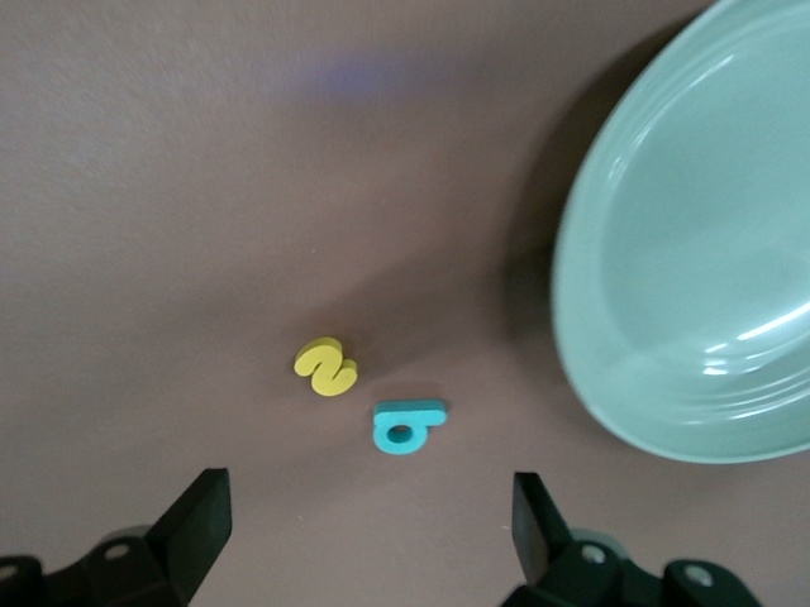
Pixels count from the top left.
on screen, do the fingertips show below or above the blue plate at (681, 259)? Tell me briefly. The fingertips appear below the blue plate at (681, 259) in the 2D image.
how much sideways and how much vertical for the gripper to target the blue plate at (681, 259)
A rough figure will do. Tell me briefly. 12 centimetres right and 7 centimetres up.
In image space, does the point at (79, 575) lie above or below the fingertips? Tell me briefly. In the picture, the point at (79, 575) is below the fingertips.
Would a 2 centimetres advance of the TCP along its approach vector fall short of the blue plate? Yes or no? yes
